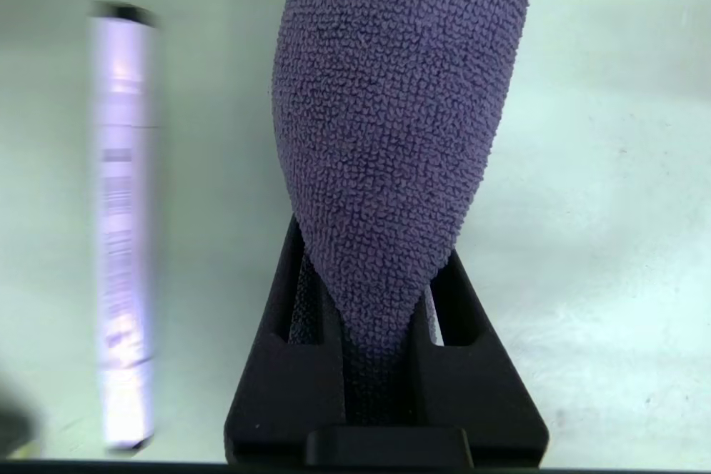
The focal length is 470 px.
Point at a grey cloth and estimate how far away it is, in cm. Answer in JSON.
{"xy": [401, 26], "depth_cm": 7.2}
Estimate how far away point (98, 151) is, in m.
0.164
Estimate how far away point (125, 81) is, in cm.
14.4
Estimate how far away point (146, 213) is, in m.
0.153
